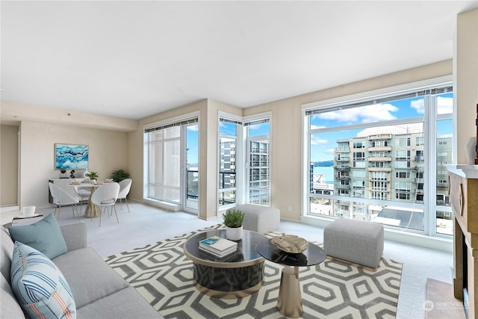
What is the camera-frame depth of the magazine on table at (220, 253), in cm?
200.4
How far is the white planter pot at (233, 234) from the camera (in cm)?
228.1
